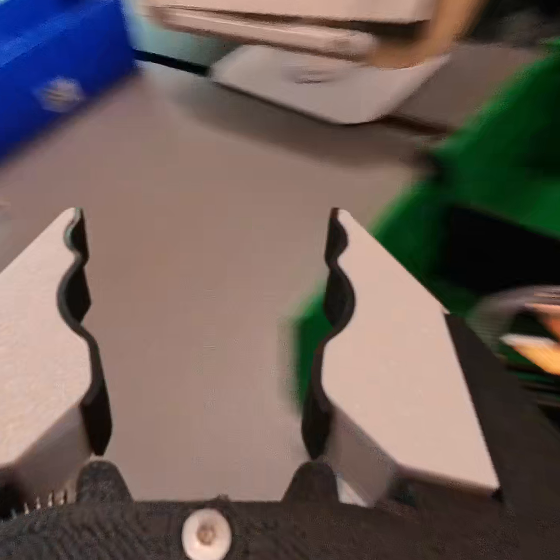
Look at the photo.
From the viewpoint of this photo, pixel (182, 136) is 18 in away.
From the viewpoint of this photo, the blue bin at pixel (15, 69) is 16 in away.
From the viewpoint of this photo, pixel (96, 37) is 19 in away.
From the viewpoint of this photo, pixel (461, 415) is 3 in away.
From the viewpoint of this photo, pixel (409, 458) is 3 in away.
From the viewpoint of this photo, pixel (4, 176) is 17 in away.
